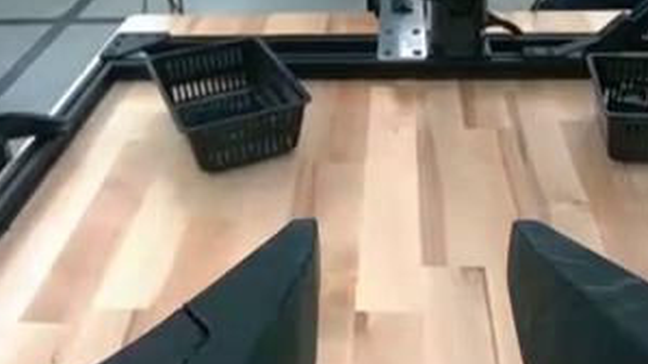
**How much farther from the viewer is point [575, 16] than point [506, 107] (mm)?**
About 135 mm.

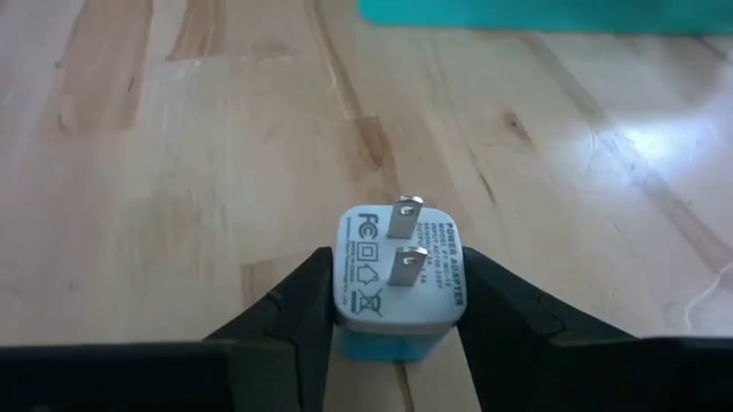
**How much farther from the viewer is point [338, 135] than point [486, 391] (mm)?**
About 82 mm.

